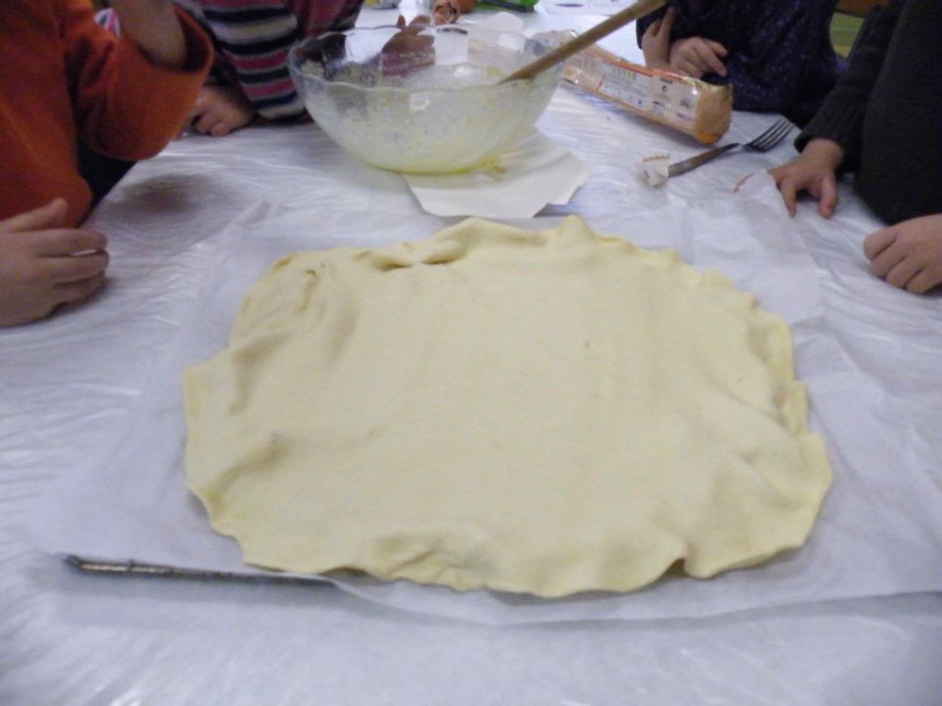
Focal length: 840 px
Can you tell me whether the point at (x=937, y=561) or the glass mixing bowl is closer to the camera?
point at (x=937, y=561)

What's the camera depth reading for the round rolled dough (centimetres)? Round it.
47

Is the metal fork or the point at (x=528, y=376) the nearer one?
point at (x=528, y=376)

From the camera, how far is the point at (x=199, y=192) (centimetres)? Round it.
69

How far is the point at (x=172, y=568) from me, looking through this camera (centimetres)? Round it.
42

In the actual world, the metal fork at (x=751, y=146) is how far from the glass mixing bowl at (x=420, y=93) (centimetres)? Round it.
33

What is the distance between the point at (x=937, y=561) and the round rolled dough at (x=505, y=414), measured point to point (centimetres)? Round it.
23

